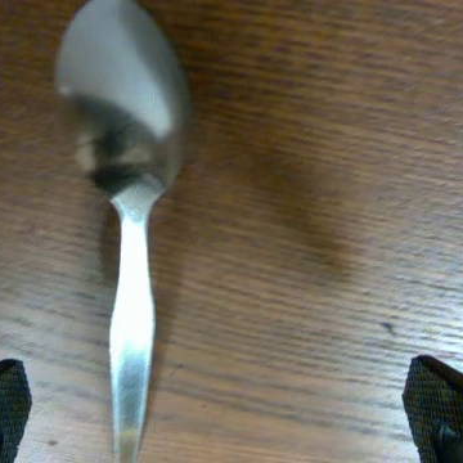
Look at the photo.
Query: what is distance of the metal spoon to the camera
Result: Around 9.0 cm
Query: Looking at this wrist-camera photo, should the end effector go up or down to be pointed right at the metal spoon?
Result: Up
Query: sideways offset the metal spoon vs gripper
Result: 2.0 cm to the left
